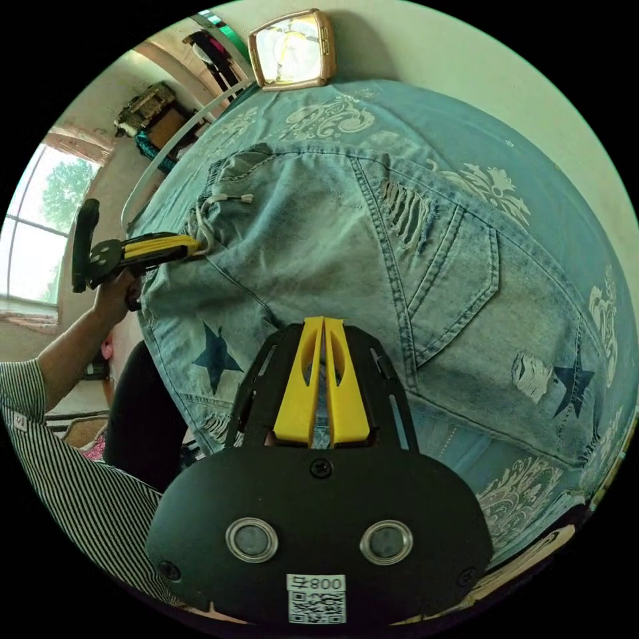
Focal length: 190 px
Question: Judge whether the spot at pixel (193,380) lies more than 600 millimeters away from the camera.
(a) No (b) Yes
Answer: a

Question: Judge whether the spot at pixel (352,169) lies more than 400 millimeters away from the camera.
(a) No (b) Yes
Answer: a

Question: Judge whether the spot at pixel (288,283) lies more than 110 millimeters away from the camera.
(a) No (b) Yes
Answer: b

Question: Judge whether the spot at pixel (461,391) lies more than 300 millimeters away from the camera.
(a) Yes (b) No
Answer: b

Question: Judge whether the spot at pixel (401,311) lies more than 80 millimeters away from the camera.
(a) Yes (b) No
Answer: a

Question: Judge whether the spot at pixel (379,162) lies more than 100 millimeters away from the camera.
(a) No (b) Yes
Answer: b

